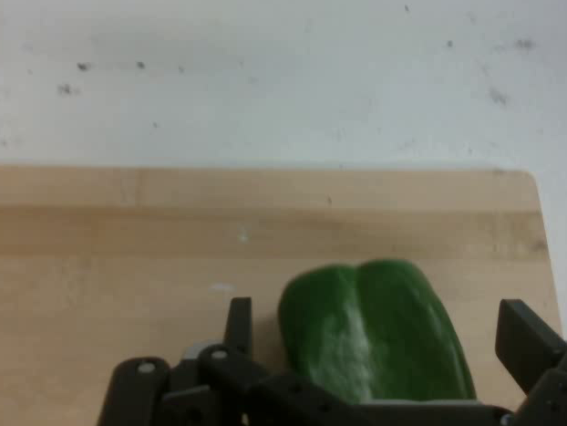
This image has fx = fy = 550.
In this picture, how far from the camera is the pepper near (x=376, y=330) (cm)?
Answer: 19.3 centimeters
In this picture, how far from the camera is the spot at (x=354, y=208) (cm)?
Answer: 27.6 centimeters
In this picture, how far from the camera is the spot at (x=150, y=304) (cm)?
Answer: 25.3 centimeters
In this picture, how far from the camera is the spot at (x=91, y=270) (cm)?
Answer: 25.7 centimeters
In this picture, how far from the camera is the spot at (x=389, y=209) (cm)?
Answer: 27.7 centimeters
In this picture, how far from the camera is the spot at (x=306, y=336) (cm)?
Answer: 19.4 centimeters
